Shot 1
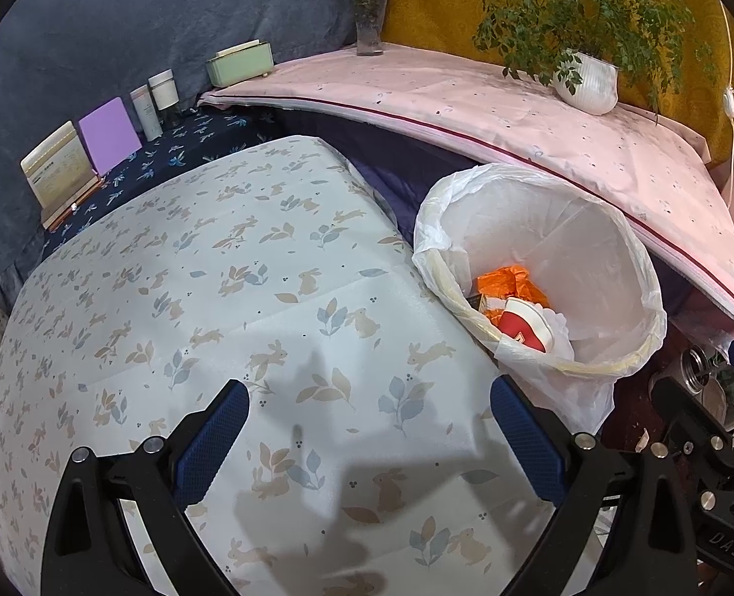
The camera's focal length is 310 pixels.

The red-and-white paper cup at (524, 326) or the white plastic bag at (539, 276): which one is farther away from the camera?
The white plastic bag.
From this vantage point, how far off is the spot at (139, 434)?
6.2 inches.
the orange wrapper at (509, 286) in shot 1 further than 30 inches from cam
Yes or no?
No.
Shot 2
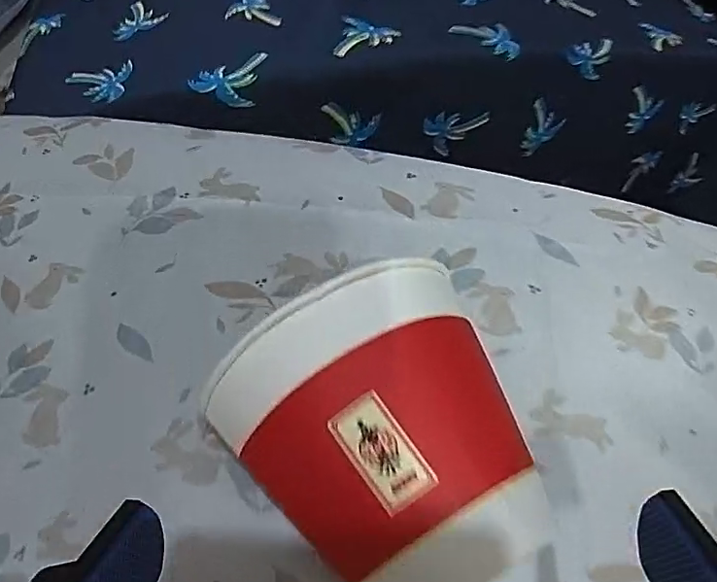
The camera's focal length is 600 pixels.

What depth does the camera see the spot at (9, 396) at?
7.3 inches.
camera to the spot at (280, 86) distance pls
13.7 inches.
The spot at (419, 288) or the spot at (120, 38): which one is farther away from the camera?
The spot at (120, 38).
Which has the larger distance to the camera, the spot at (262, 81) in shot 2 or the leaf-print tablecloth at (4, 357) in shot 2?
The spot at (262, 81) in shot 2.
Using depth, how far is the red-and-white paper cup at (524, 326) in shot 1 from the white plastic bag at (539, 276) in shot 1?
4.8 inches.
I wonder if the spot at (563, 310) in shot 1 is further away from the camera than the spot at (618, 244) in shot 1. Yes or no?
Yes.
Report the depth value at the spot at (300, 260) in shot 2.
8.8 inches.
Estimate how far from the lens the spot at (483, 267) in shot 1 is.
15.6 inches.
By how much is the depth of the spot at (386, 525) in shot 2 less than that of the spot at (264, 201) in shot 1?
6.8 inches.
